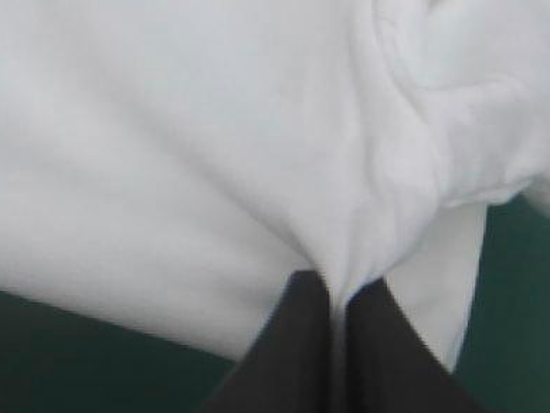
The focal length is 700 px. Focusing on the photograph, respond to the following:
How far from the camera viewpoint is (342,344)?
10.8 centimetres

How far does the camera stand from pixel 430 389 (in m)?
0.083

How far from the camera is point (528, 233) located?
0.277m

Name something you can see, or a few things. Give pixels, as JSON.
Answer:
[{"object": "T-shirt", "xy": [126, 71]}]

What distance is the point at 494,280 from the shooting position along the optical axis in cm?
28.1

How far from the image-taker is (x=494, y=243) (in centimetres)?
28.1

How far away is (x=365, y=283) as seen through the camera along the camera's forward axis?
11.2cm

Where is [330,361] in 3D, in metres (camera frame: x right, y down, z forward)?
(0.008, 0.023, 0.107)

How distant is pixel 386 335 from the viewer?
0.095m

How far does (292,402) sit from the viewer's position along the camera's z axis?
0.269ft

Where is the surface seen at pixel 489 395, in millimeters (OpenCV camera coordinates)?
(86, 75, 285)

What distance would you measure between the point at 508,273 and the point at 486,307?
0.016 m
